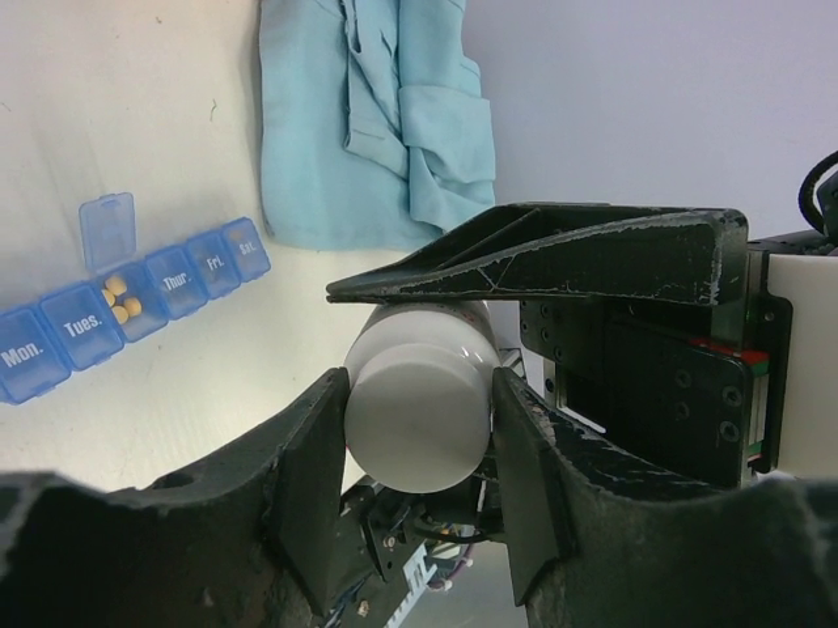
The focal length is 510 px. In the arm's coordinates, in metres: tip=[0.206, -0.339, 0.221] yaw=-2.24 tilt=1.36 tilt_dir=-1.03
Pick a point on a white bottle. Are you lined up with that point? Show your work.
White bottle: at (420, 363)
Spot straight below the gripper: (418, 379)
Offset right in the picture ≈ -0.017 m
Offset up in the picture ≈ 0.001 m
Picture right, in the arm's axes = (cos(yaw), sin(yaw)) = (cos(-2.24), sin(-2.24)) = (-0.620, -0.784)
Picture up, in the arm's axes = (-sin(yaw), cos(yaw)) = (0.784, -0.620)
Move = offset right × picture right + offset up × picture up = -0.017 × (-0.620, -0.784) + 0.001 × (0.784, -0.620) = (0.011, 0.013) m
New position = tip + move = (0.206, -0.339) + (0.011, 0.013) = (0.217, -0.326) m
Length of the move = √(0.011² + 0.013²) = 0.017 m
Lined up (within 0.02 m)? 0.017 < 0.02, so yes
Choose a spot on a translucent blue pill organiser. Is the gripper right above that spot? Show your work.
Translucent blue pill organiser: at (62, 334)
Spot straight below the gripper: (418, 379)
Offset right in the picture ≈ -0.019 m
Offset up in the picture ≈ 0.034 m
Picture right, in the arm's axes = (cos(yaw), sin(yaw)) = (cos(-2.24), sin(-2.24)) = (-0.620, -0.784)
Picture up, in the arm's axes = (-sin(yaw), cos(yaw)) = (0.784, -0.620)
Move = offset right × picture right + offset up × picture up = -0.019 × (-0.620, -0.784) + 0.034 × (0.784, -0.620) = (0.038, -0.006) m
New position = tip + move = (0.206, -0.339) + (0.038, -0.006) = (0.244, -0.345) m
Length of the move = √(0.038² + (-0.006)²) = 0.038 m
Lined up (within 0.02 m)? 0.038 ≥ 0.02, so no
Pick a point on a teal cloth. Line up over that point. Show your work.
Teal cloth: at (380, 147)
Spot straight below the gripper: (418, 379)
Offset right in the picture ≈ 0.215 m (measured in the arm's xy plane; from this camera angle, the point appears left of the landing spot)
Offset up in the picture ≈ 0.265 m
Picture right, in the arm's axes = (cos(yaw), sin(yaw)) = (cos(-2.24), sin(-2.24)) = (-0.620, -0.784)
Picture up, in the arm's axes = (-sin(yaw), cos(yaw)) = (0.784, -0.620)
Move = offset right × picture right + offset up × picture up = 0.215 × (-0.620, -0.784) + 0.265 × (0.784, -0.620) = (0.074, -0.333) m
New position = tip + move = (0.206, -0.339) + (0.074, -0.333) = (0.280, -0.672) m
Length of the move = √(0.074² + (-0.333)²) = 0.341 m
Lined up already (within 0.02 m)? 0.341 ≥ 0.02, so no
